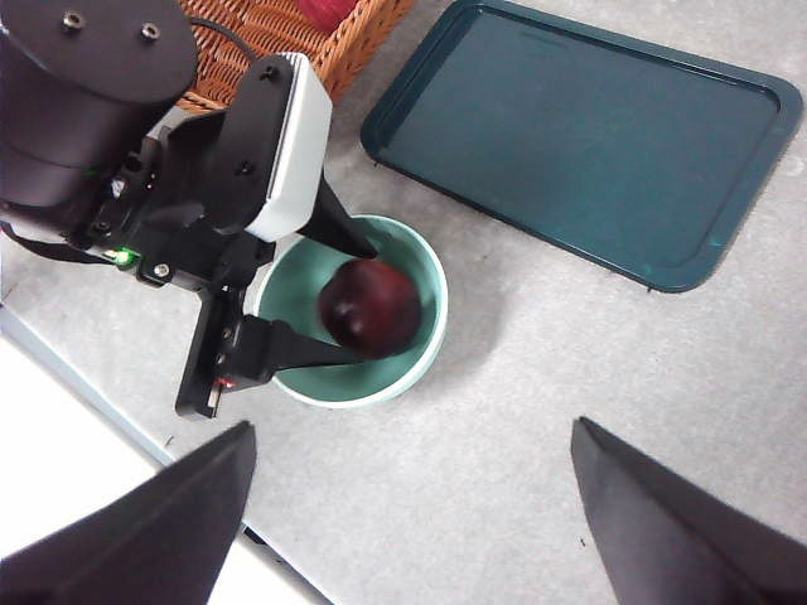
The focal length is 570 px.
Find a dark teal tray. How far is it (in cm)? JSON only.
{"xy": [581, 138], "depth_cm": 39.1}
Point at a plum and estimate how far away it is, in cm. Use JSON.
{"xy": [370, 306], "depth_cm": 32.1}
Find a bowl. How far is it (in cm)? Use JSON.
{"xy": [429, 334], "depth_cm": 34.4}
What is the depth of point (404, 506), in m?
0.336
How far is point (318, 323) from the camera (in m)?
0.373
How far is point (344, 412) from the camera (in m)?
0.367
